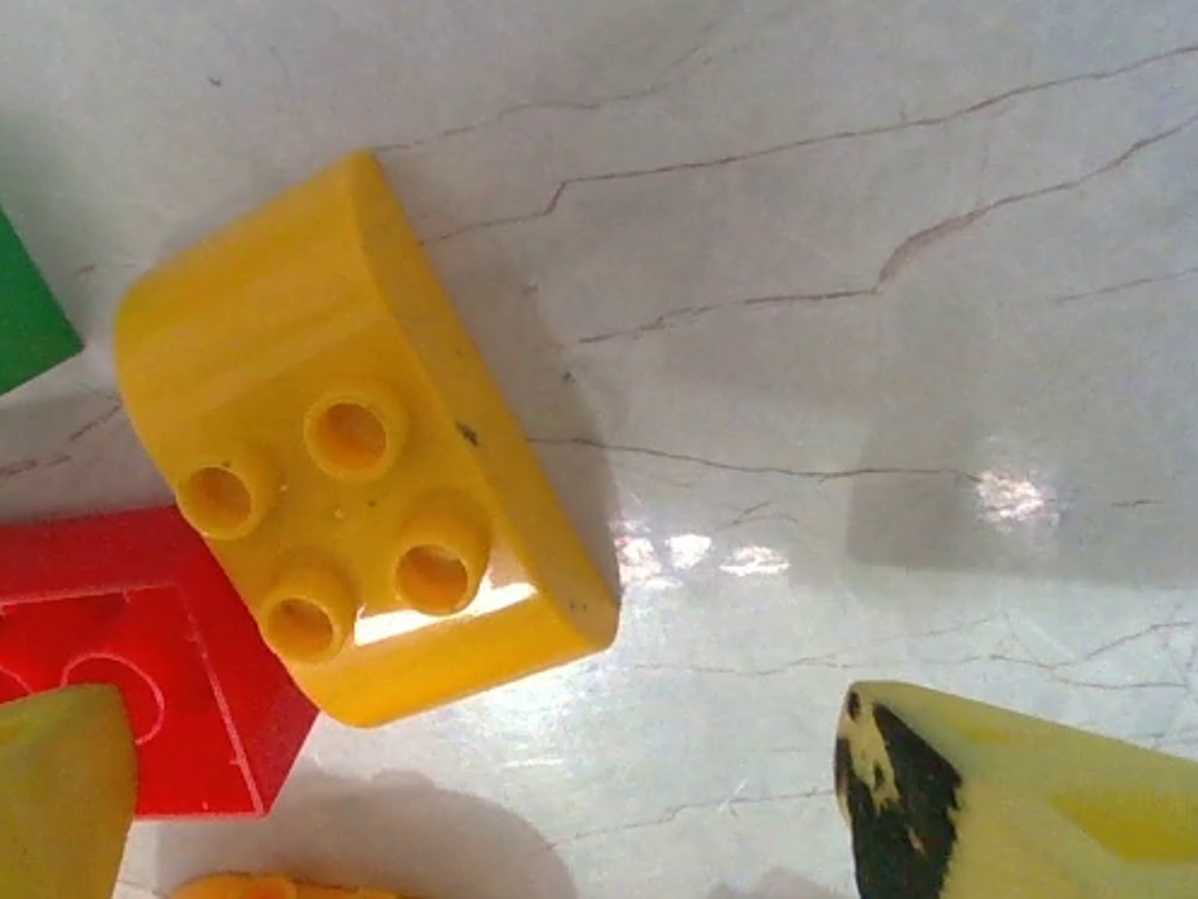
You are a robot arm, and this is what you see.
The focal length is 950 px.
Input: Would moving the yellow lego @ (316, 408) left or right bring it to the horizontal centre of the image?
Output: right
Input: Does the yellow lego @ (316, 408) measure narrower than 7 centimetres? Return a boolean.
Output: true
